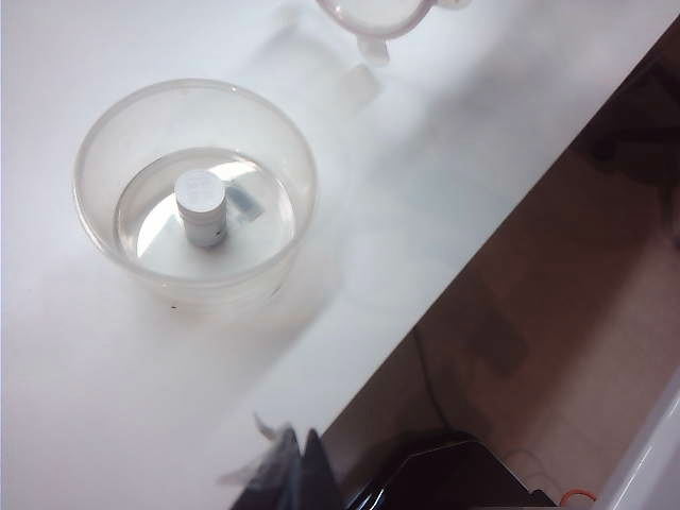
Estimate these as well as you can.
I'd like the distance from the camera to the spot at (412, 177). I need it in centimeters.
It's about 43.9 cm away.
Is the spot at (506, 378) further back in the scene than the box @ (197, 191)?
Yes
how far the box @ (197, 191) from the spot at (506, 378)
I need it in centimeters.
The distance is about 107.2 cm.
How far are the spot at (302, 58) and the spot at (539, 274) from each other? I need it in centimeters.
Estimated: 106.7 cm.
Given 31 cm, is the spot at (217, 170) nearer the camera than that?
No
